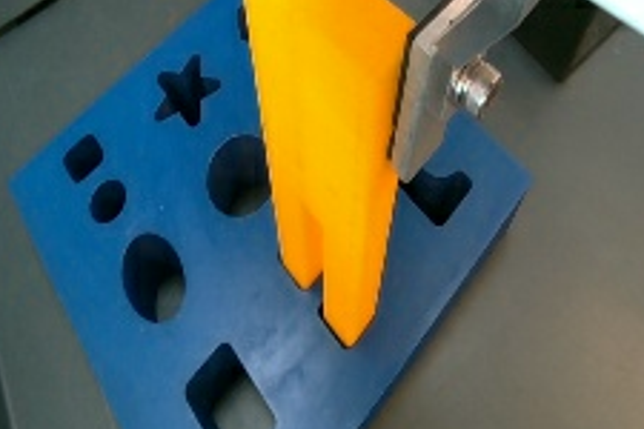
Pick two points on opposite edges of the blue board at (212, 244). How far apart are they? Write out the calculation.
True span: about 23.8 cm
Edges: (62, 134), (396, 379)
Span in pixels = sqrt((396 - 62)^2 + (379 - 134)^2) = 414 px
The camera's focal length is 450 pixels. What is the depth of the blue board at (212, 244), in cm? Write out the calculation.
Distance = focal length * true span / span in pixels = 450 * 23.8 / 414 = 25.9 cm
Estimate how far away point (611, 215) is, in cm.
29.2
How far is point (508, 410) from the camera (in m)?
0.253
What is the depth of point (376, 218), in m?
0.157
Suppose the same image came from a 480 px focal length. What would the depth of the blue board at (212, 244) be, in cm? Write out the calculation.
Distance = focal length * true span / span in pixels = 480 * 23.8 / 414 = 27.6 cm
